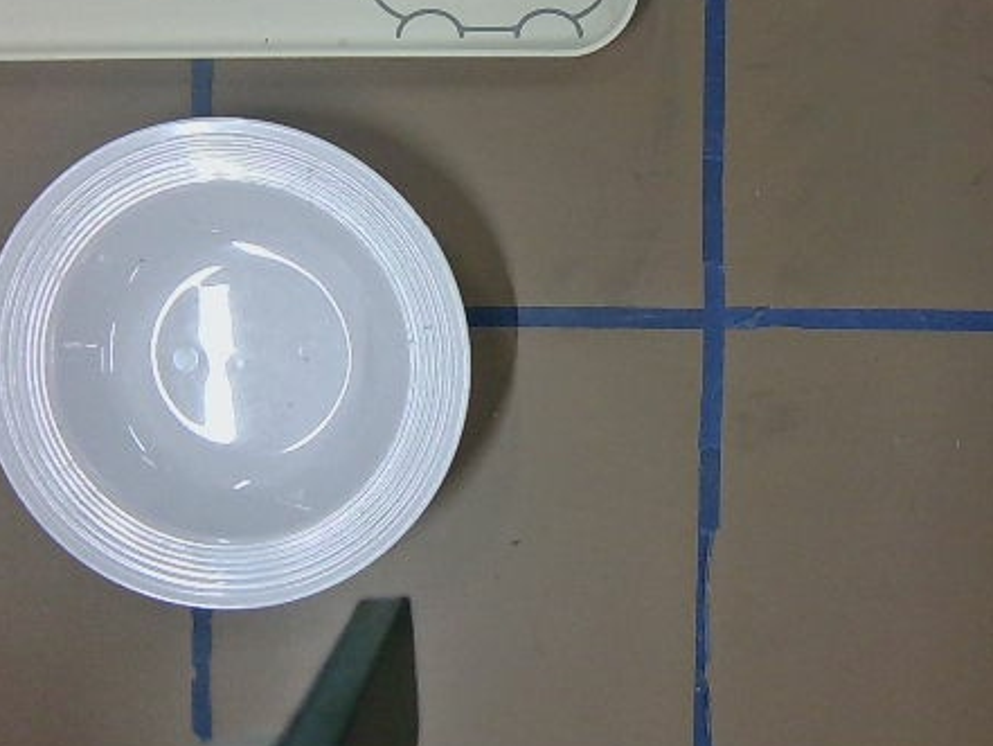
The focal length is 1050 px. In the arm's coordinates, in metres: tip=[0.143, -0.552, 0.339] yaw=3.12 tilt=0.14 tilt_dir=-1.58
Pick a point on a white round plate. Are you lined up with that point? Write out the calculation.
White round plate: at (226, 336)
Spot straight below the gripper: (679, 376)
Error right in the picture ≈ -0.217 m
Error up in the picture ≈ 0.025 m
Picture right, in the arm's axes = (cos(yaw), sin(yaw)) = (cos(3.12), sin(3.12)) = (-1.000, 0.022)
Picture up, in the arm's axes = (-sin(yaw), cos(yaw)) = (-0.022, -1.000)
Move = error right × picture right + error up × picture up = -0.217 × (-1.000, 0.022) + 0.025 × (-0.022, -1.000) = (0.216, -0.030) m
New position = tip + move = (0.143, -0.552) + (0.216, -0.030) = (0.359, -0.582) m
Distance to move = √(0.216² + (-0.030)²) = 0.218 m
Lined up (within 0.02 m)? 0.218 ≥ 0.02, so no
